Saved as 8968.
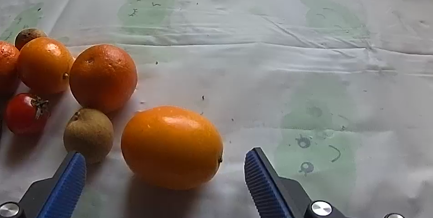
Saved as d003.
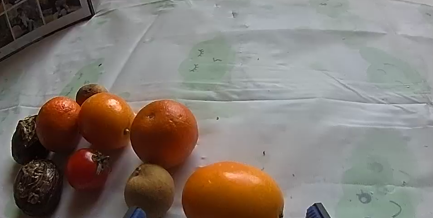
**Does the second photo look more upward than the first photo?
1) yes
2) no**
1) yes

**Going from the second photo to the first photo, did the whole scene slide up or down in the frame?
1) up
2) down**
1) up

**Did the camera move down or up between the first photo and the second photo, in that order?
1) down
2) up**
2) up

